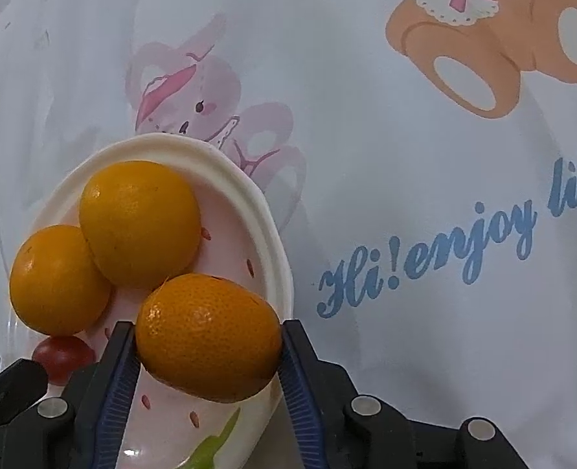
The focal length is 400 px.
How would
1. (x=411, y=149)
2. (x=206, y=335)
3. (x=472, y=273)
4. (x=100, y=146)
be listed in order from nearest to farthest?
1. (x=206, y=335)
2. (x=472, y=273)
3. (x=411, y=149)
4. (x=100, y=146)

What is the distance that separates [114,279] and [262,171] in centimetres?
8.4

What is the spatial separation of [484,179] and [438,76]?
0.148 ft

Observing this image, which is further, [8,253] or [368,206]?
[8,253]

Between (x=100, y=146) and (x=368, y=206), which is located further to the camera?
(x=100, y=146)

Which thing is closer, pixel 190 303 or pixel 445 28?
pixel 190 303

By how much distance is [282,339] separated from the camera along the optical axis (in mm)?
110

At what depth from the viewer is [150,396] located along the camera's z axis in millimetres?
185

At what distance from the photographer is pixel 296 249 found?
0.163m

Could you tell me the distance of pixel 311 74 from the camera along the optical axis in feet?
0.565

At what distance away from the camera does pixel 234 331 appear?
98mm

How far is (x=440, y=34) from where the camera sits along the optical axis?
147mm

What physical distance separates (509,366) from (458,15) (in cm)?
14.0

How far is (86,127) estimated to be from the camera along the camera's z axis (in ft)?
0.771

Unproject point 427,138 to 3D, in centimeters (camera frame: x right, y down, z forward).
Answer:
(5.3, -3.5, 14.1)

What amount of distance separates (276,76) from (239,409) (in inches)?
5.96

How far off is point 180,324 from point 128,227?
0.076 metres

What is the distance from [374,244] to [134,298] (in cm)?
13.3

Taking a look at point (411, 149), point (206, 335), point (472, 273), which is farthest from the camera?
point (411, 149)

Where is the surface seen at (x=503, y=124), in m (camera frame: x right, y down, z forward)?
(0.085, -0.041, 0.135)

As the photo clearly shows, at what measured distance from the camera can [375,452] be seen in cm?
6.6

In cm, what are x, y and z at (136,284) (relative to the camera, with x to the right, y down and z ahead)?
(-6.8, 2.3, 17.1)

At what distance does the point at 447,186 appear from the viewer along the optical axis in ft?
0.440
